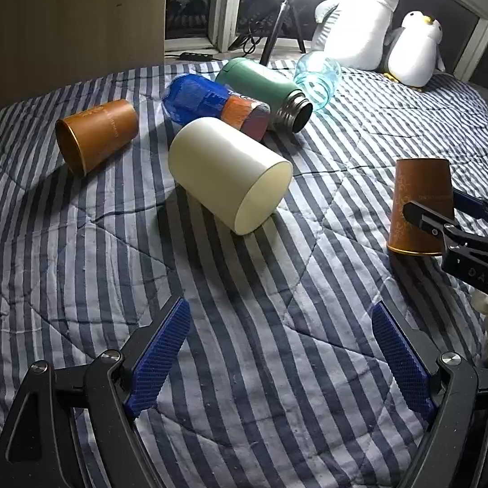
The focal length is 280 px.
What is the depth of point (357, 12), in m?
0.49
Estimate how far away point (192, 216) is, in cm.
25.8
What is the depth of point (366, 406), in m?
0.18
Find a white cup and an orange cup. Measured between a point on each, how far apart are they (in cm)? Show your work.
White cup: pixel (229, 171), depth ≈ 21.2 cm
Orange cup: pixel (91, 135), depth ≈ 22.7 cm
Gap in the image plane ≈ 16.3 cm
Depth gap = 22.7 - 21.2 = 1.5 cm
Straight-line distance = √(gap in the image plane² + depth gap²) = √(16.3² + 1.5²) = 16.4 cm
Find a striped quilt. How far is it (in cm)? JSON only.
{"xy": [281, 401], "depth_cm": 17.5}
